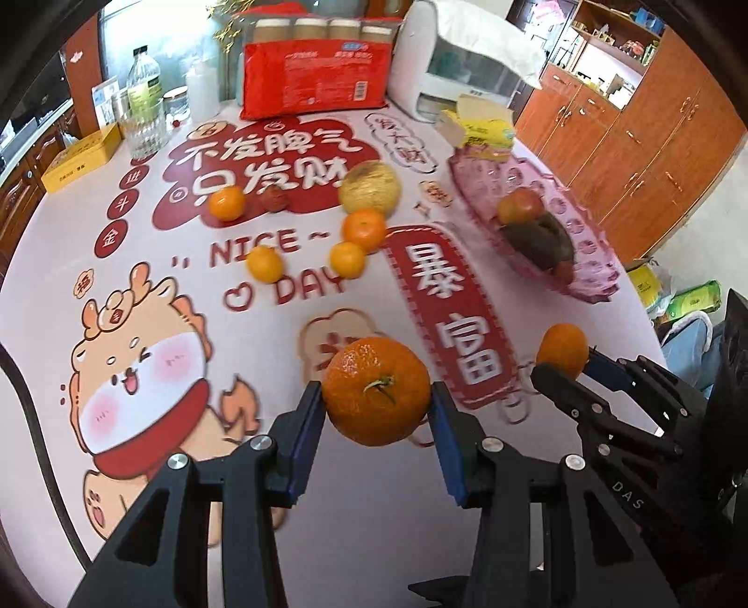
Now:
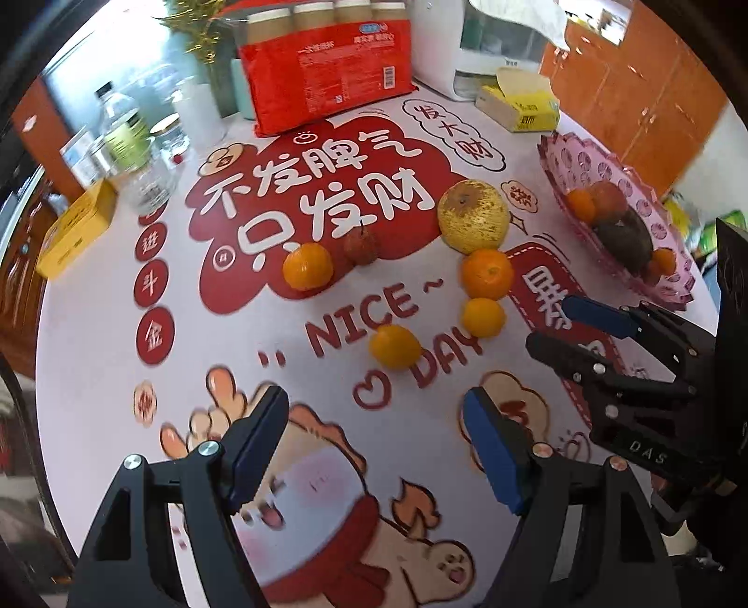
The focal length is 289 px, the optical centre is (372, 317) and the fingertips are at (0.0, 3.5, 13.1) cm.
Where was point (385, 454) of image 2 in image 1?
[231, 348]
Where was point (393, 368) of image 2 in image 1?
[260, 283]
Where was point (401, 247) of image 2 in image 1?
[306, 207]
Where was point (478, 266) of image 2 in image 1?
[354, 219]
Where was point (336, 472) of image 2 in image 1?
[189, 353]
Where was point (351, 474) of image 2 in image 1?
[199, 357]
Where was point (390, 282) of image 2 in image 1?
[285, 227]
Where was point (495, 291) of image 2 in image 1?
[364, 241]
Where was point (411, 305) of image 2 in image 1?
[294, 245]
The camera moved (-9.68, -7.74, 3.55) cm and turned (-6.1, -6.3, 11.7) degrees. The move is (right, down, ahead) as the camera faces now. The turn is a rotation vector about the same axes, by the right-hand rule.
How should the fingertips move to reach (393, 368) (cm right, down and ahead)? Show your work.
Same point in image 1: (260, 283)
Lens distortion: too large to triangulate
Depth ~ 20.6 cm
Right of the camera = (x - centre x) * depth / focal length = (393 - 372) * 20.6 / 289 = 1.5 cm
Down from the camera = (y - centre y) * depth / focal length = (368 - 317) * 20.6 / 289 = 3.6 cm
Offset = (right, down, depth) - fingertips = (1.5, 3.6, 20.6) - (0.0, 3.5, 13.1) = (1.5, 0.1, 7.5) cm
Between the fingers? no
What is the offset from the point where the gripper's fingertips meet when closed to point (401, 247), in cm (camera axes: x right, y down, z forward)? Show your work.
Same point in image 1: (306, 207)
Lens distortion: too large to triangulate
Depth ~ 26.3 cm
Right of the camera = (x - centre x) * depth / focal length = (401 - 372) * 26.3 / 289 = 2.6 cm
Down from the camera = (y - centre y) * depth / focal length = (247 - 317) * 26.3 / 289 = -6.4 cm
Offset = (right, down, depth) - fingertips = (2.6, -6.4, 26.3) - (0.0, 3.5, 13.1) = (2.6, -9.9, 13.2) cm
Between the fingers? no
